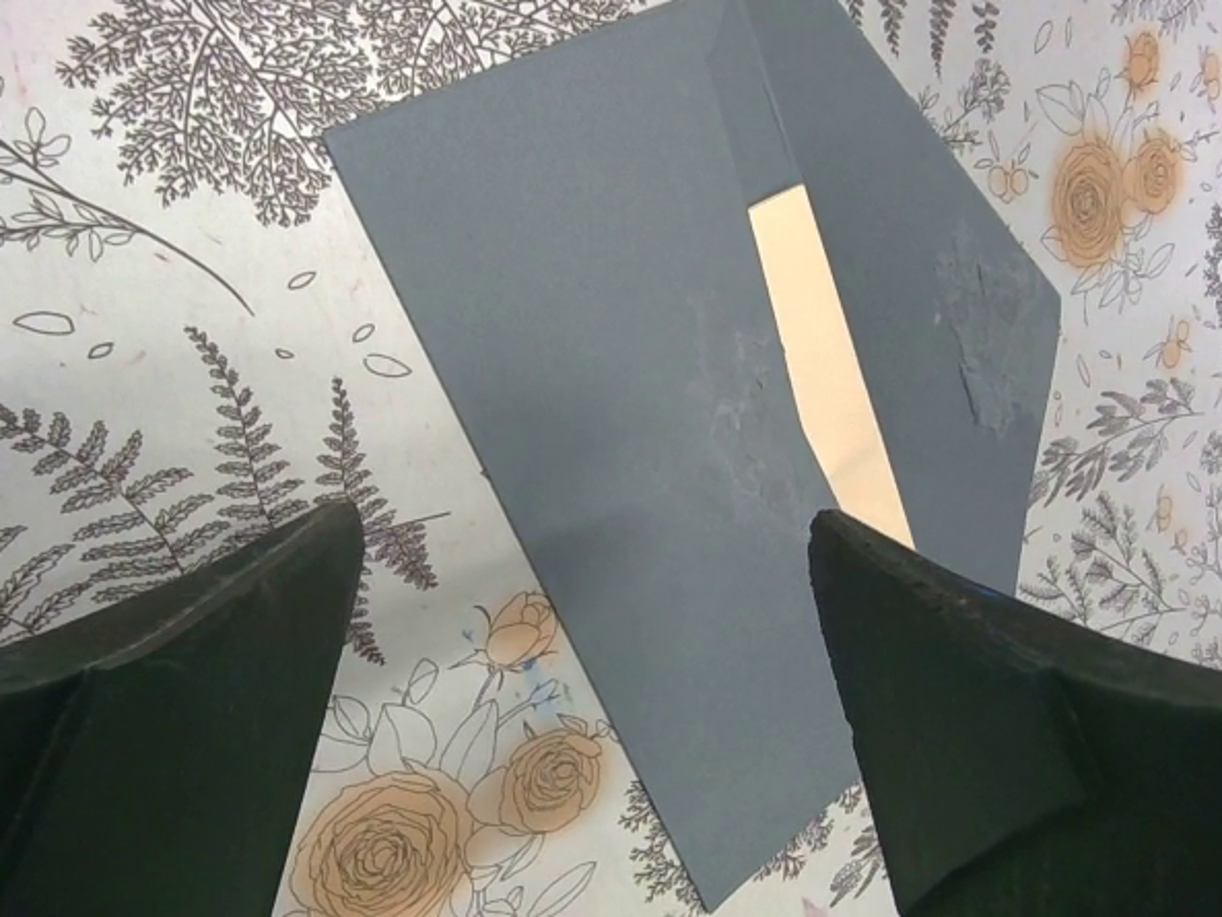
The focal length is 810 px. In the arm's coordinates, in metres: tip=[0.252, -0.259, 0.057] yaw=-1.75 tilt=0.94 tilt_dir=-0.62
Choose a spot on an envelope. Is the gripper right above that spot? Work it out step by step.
Envelope: pixel (718, 303)
Where the gripper would land: (501, 501)
Gap right in the picture ≈ 0.057 m
Gap up in the picture ≈ 0.047 m
Picture right, in the arm's axes = (cos(yaw), sin(yaw)) = (cos(-1.75), sin(-1.75)) = (-0.178, -0.984)
Picture up, in the arm's axes = (-sin(yaw), cos(yaw)) = (0.984, -0.178)
Move = gap right × picture right + gap up × picture up = 0.057 × (-0.178, -0.984) + 0.047 × (0.984, -0.178) = (0.036, -0.064) m
New position = tip + move = (0.252, -0.259) + (0.036, -0.064) = (0.288, -0.323) m
Distance to move = √(0.036² + (-0.064)²) = 0.073 m
Lined up (within 0.02 m)? 0.073 ≥ 0.02, so no
